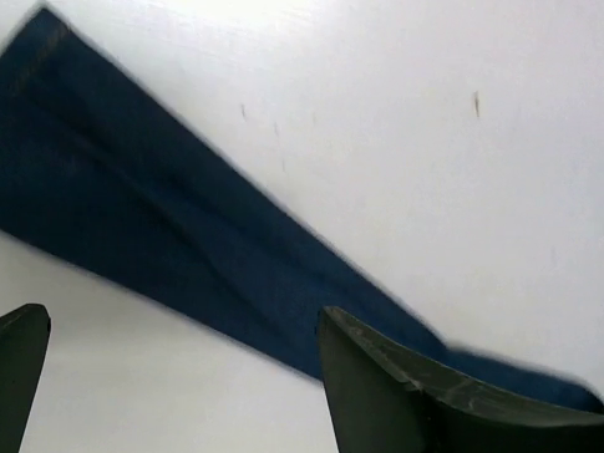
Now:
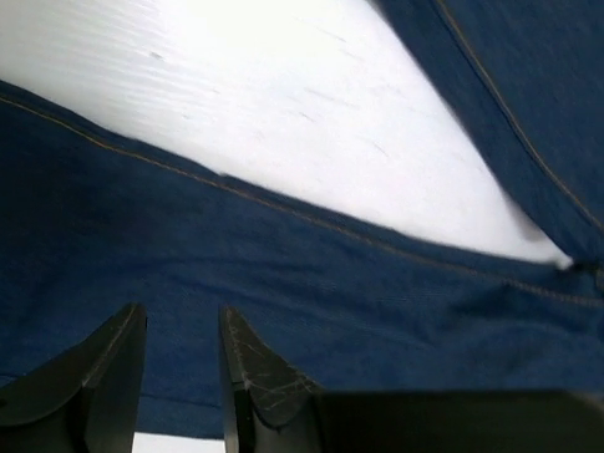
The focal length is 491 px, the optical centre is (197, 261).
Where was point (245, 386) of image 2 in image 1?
on the gripper
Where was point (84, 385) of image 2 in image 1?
on the gripper
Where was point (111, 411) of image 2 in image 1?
on the gripper
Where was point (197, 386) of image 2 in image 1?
out of view
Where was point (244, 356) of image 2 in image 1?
on the gripper
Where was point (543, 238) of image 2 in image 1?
out of view
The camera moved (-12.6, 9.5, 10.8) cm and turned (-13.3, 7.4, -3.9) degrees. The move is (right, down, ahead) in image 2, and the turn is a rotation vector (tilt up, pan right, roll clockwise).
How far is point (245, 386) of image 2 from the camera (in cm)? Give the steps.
Match in image 1: it moves with the camera, so can't triangulate
Estimated depth ≈ 8.4 cm
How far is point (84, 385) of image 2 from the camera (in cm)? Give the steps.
Match in image 1: it moves with the camera, so can't triangulate
Estimated depth ≈ 8.5 cm
